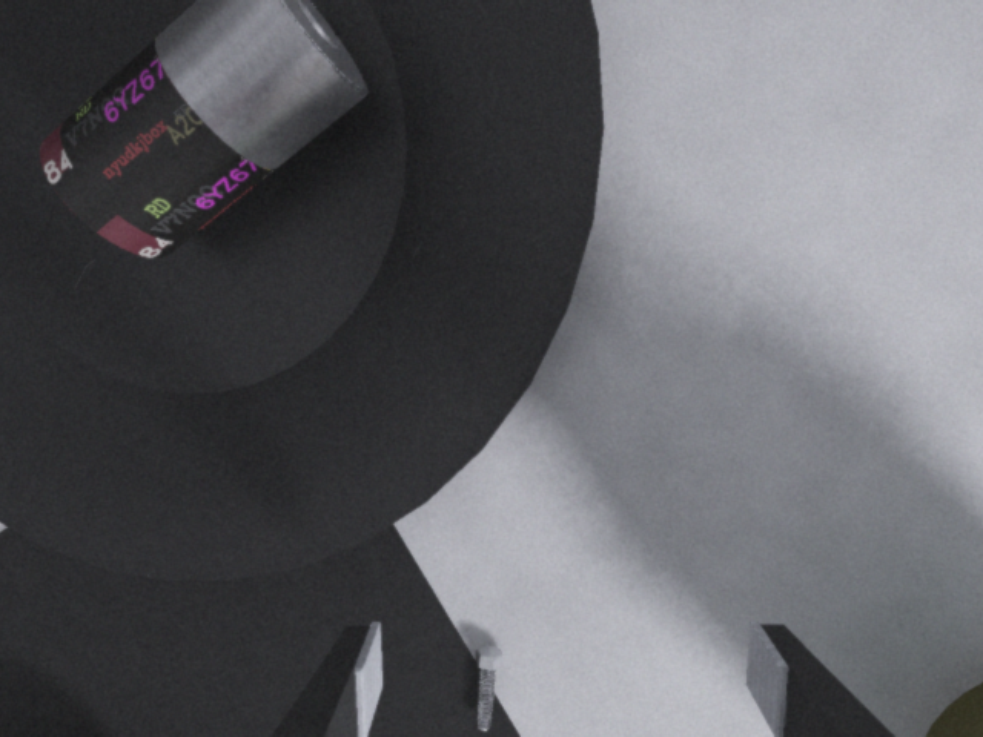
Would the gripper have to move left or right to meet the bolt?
Left.
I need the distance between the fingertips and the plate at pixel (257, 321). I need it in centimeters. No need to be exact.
11 cm.
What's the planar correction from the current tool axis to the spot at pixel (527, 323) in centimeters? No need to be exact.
1 cm left, 6 cm up.
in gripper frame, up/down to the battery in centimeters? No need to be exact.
10 cm up.
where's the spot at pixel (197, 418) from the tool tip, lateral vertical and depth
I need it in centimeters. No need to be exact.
9 cm left, 4 cm up, 4 cm forward.
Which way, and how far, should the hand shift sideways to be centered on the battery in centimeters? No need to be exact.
7 cm left.
